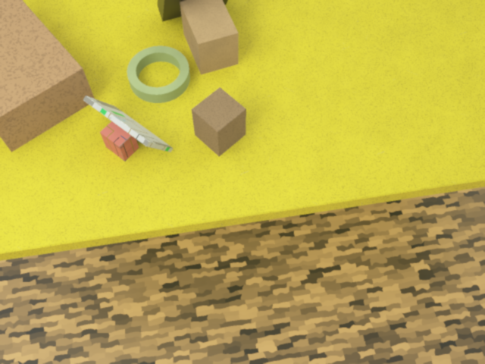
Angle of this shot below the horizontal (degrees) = 62
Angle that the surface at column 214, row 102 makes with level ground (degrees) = 0
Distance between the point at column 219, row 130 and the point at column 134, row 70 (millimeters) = 221
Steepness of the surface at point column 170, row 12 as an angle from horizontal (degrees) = 61
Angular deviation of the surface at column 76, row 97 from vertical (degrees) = 0
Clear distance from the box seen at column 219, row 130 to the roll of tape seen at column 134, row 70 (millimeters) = 77
